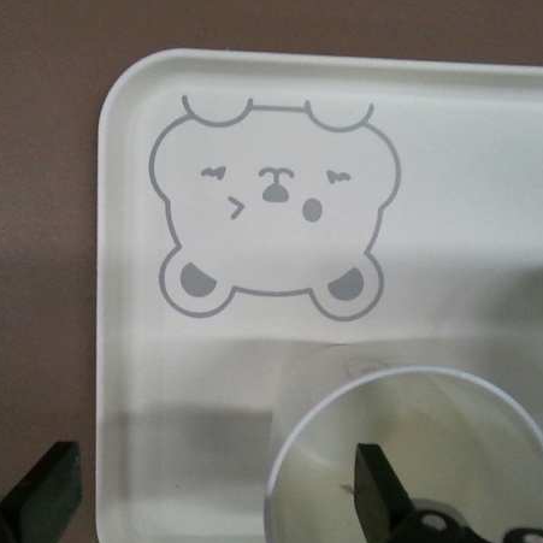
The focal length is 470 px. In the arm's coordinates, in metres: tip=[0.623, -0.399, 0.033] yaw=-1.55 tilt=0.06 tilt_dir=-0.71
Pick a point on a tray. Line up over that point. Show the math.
Tray: pixel (297, 204)
Going straight down, the gripper lands at: (219, 434)
Offset right in the image ≈ 0.034 m
Offset up in the image ≈ 0.097 m
Image right, in the arm's axes = (cos(yaw), sin(yaw)) = (cos(-1.55), sin(-1.55)) = (0.021, -1.000)
Image up, in the arm's axes = (-sin(yaw), cos(yaw)) = (1.000, 0.021)
Move = offset right * image right + offset up * image up = 0.034 * (0.021, -1.000) + 0.097 * (1.000, 0.021) = (0.098, -0.032) m
Target = tip + move = (0.623, -0.399) + (0.098, -0.032) = (0.721, -0.431) m
Length of the move = sqrt(0.098^2 + (-0.032)^2) = 0.103 m
Lined up before moving (within 0.02 m)? 0.103 >= 0.02, so no
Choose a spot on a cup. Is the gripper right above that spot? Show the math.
Cup: pixel (464, 449)
Going straight down, the gripper lands at: (219, 434)
Offset right in the image ≈ 0.093 m
Offset up in the image ≈ 0.002 m
Image right, in the arm's axes = (cos(yaw), sin(yaw)) = (cos(-1.55), sin(-1.55)) = (0.021, -1.000)
Image up, in the arm's axes = (-sin(yaw), cos(yaw)) = (1.000, 0.021)
Move = offset right * image right + offset up * image up = 0.093 * (0.021, -1.000) + 0.002 * (1.000, 0.021) = (0.004, -0.093) m
Target = tip + move = (0.623, -0.399) + (0.004, -0.093) = (0.627, -0.492) m
Length of the move = sqrt(0.004^2 + (-0.093)^2) = 0.093 m
Lined up (within 0.02 m)? 0.093 >= 0.02, so no
